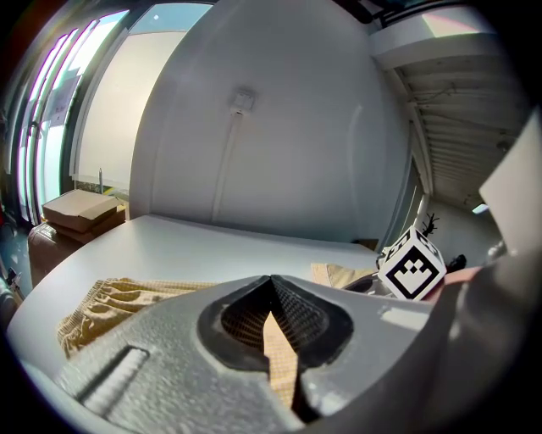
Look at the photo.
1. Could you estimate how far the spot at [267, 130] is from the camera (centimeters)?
48cm
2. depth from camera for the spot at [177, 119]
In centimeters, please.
35cm
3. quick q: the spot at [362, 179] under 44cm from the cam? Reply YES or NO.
NO
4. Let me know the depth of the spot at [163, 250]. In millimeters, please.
256mm
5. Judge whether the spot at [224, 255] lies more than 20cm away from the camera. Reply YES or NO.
YES
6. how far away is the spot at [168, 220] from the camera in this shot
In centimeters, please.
41cm
